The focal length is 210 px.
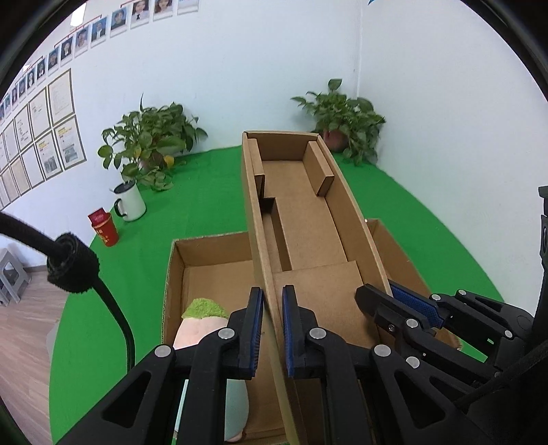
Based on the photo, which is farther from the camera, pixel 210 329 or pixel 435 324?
pixel 210 329

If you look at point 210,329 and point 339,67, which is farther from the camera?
point 339,67

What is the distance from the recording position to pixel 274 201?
20.8cm

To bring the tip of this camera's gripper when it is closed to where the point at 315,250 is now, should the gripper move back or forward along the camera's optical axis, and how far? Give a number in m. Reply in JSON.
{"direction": "forward", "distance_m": 0.056}

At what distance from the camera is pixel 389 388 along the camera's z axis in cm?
4.7

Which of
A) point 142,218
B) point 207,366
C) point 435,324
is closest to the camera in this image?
point 207,366

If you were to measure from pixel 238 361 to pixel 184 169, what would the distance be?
941 millimetres

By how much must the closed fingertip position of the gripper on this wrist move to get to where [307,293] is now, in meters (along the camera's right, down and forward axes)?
(0.025, 0.006, 0.017)

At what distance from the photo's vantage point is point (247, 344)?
77mm

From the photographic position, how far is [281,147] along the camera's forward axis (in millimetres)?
224

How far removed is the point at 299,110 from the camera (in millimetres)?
983

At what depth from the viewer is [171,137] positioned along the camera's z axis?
0.708 metres

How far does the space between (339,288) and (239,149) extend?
40.21 inches

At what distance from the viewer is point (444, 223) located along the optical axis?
1.855 ft

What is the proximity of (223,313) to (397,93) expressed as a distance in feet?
3.225

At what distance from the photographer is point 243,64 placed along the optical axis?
2.507 feet

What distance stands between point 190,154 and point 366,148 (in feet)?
2.954

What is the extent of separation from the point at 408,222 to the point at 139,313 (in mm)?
784

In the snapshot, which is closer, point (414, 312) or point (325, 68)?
point (414, 312)

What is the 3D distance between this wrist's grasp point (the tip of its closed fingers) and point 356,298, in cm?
6.6

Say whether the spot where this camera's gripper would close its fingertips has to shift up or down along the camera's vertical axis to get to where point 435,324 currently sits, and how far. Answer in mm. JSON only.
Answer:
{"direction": "down", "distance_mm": 24}

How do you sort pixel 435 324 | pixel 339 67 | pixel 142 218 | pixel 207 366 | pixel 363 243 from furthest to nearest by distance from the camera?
pixel 339 67, pixel 142 218, pixel 363 243, pixel 435 324, pixel 207 366

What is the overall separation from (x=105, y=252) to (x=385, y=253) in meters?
0.760

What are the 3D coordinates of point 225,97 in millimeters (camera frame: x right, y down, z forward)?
(-242, -696, 868)

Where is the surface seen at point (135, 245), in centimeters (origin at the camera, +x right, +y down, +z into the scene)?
(-39.2, 2.5, 50.6)

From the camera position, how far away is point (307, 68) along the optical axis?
81.9cm

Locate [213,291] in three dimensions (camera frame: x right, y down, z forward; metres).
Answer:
(-0.120, 0.110, 0.398)
